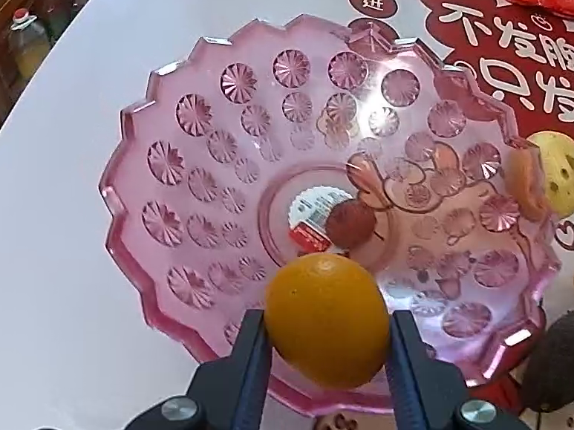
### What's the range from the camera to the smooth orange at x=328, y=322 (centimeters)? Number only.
10.5

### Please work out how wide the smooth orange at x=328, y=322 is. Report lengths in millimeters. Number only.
31

